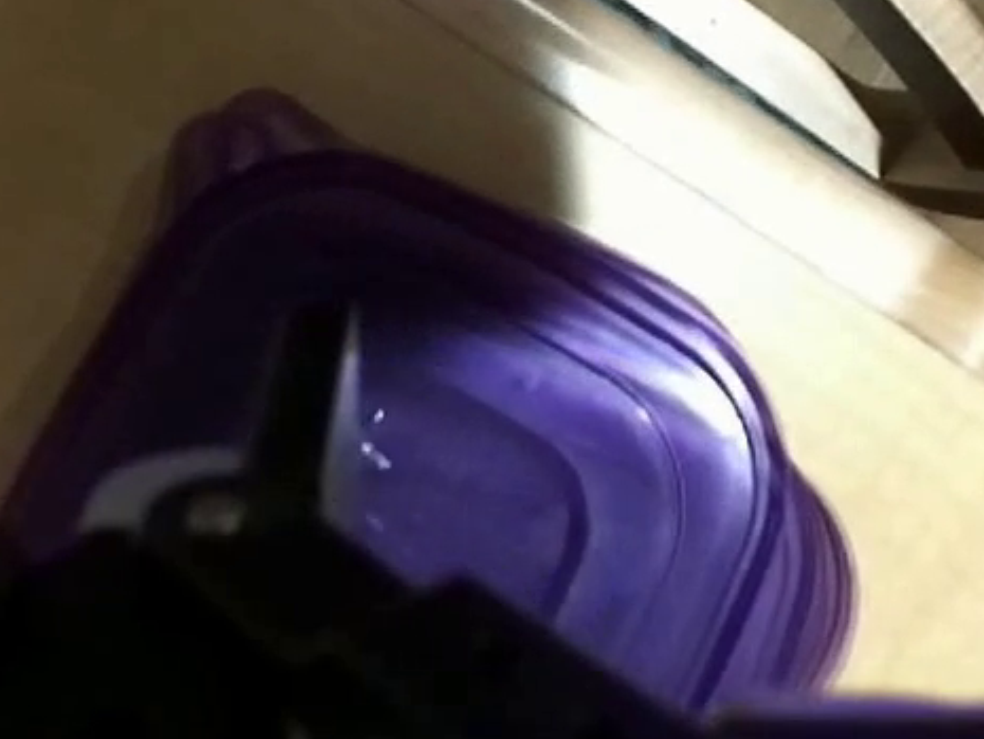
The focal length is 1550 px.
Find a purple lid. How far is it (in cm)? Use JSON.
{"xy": [566, 469], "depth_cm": 35.1}
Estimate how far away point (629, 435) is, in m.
0.35
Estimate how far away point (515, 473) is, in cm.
35.2
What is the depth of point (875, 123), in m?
0.74
